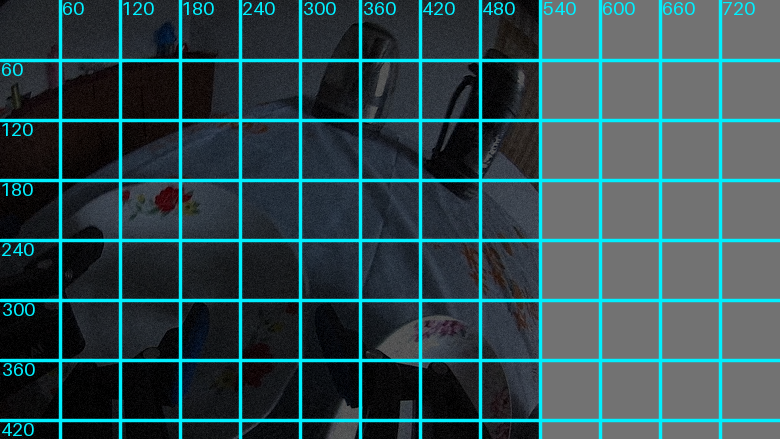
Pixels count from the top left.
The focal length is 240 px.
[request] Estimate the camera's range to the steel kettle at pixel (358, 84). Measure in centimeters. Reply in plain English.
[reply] 38.1cm from the camera.
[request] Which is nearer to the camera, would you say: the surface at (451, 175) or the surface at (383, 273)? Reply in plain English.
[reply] The surface at (383, 273) is nearer the lens.
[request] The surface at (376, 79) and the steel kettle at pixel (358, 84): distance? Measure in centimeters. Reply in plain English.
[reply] It comes to 3.9cm.
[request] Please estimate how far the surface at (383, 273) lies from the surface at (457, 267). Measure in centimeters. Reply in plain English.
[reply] Close to 12.7cm.
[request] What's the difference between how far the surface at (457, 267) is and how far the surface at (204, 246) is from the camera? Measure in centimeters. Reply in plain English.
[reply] by 5.1cm
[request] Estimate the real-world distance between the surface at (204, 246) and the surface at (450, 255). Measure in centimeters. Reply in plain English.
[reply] That's roughly 27.2cm.
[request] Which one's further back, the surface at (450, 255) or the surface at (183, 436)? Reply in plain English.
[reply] My answer is the surface at (450, 255).
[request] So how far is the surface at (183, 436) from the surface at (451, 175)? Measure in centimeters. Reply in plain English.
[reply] It's about 52.7cm.
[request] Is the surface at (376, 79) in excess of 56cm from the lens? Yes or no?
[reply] No
